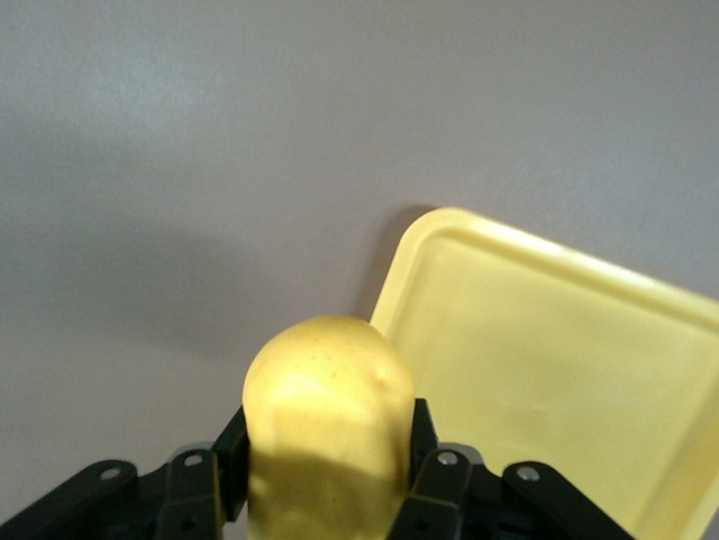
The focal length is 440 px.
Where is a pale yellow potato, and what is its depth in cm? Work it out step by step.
Pixel: (328, 396)
Endpoints: (247, 428), (410, 428)
Apparent size = 410 − 247 = 163 px
Physical size ≈ 5.3 cm
Distance = focal length × physical size ÷ apparent size = 440 × 5.3 ÷ 163 = 14.3 cm
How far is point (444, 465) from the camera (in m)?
0.11
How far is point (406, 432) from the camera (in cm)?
14.0
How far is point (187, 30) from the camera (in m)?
0.30
